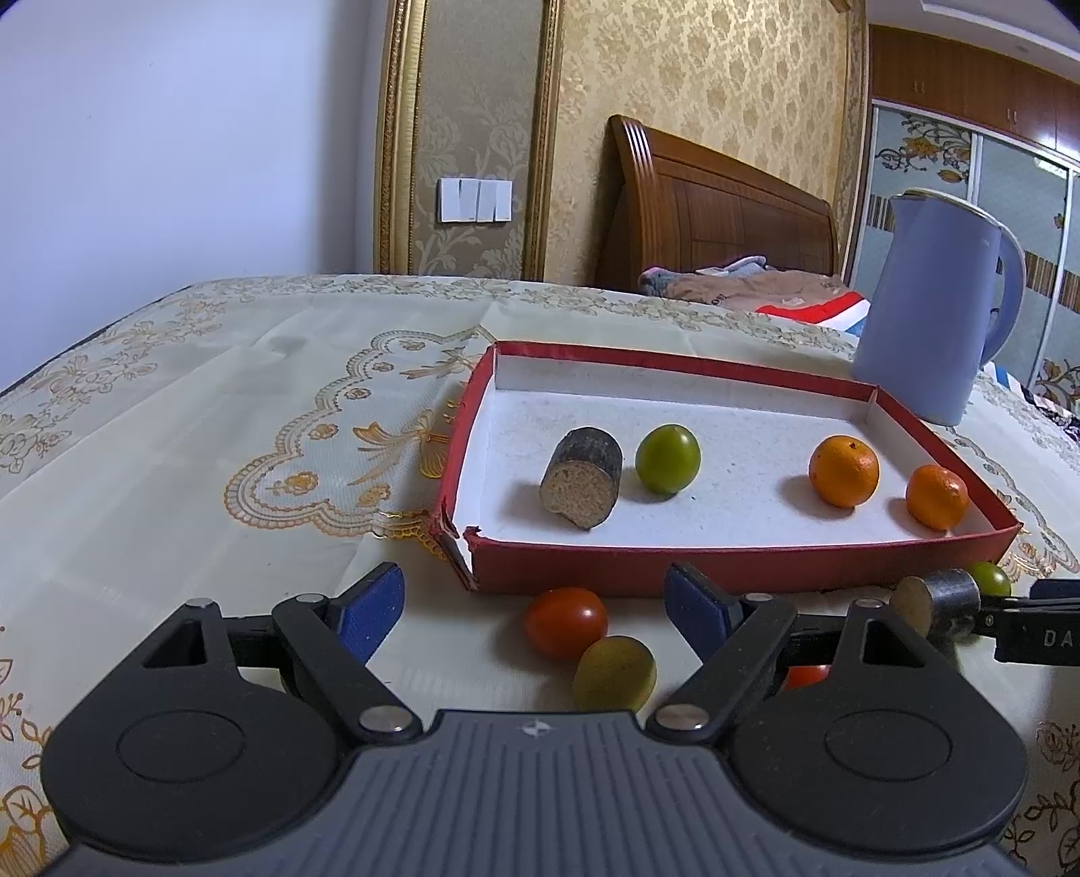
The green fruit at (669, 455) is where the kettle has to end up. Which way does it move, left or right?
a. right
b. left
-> b
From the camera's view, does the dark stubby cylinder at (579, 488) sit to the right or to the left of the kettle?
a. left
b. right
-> a
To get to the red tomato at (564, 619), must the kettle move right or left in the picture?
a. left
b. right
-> a
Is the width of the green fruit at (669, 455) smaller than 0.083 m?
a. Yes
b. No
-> a
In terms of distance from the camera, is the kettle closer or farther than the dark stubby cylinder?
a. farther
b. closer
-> a
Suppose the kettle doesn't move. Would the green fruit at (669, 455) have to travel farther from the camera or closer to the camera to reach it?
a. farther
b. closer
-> a
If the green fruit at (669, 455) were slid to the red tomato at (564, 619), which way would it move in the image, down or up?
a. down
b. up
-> a
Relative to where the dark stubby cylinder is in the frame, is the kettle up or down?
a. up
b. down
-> a
